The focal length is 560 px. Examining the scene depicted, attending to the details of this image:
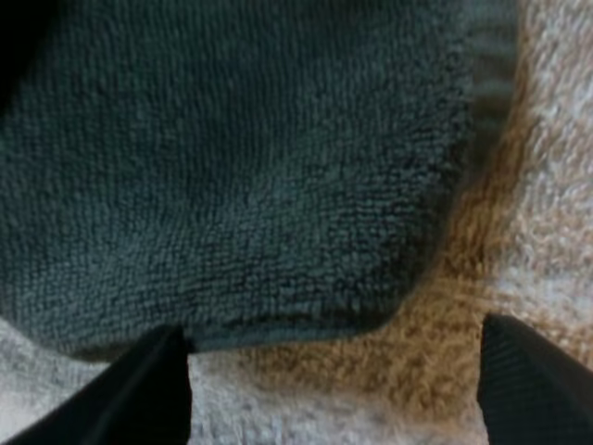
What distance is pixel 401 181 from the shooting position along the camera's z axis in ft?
0.428

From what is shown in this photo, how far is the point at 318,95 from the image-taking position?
0.144 metres

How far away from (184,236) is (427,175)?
62 mm

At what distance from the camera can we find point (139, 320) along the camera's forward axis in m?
0.136

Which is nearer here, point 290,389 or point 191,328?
point 191,328

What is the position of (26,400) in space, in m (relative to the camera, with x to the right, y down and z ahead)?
(-0.092, 0.056, 0.190)

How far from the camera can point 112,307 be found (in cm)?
14.0

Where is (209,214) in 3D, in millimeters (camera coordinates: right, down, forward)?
(-24, -4, 146)

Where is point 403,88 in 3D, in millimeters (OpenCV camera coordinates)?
(24, -34, 136)

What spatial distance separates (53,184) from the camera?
152 millimetres

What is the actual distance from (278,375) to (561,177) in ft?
0.322

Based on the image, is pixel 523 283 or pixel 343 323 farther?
pixel 523 283

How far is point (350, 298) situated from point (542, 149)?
7.1 centimetres

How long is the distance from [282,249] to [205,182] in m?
0.031

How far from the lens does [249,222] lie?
0.140m

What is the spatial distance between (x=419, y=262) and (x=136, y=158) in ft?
0.258

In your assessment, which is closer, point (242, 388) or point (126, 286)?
point (126, 286)

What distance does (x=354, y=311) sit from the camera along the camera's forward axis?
123mm

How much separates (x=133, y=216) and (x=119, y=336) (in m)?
0.033

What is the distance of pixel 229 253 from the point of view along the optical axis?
5.41 inches

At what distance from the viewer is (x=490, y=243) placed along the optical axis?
15.7 cm
